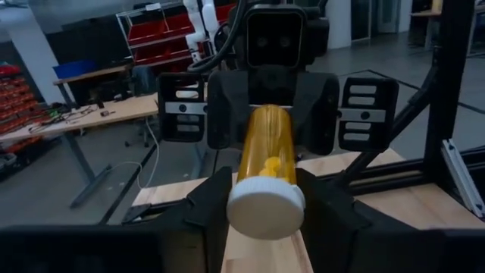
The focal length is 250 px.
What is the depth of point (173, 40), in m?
4.188
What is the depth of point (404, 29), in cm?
566.6
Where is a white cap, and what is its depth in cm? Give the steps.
Pixel: (267, 200)
Edge pixels: (227, 203), (303, 212)
Span in pixels = √((303 - 227)² + (212 - 203)²) = 77 px
True span ≈ 2.6 cm
Depth = focal length × true span / span in pixels = 250 × 2.6 / 77 = 8.4 cm
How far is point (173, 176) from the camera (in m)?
2.517
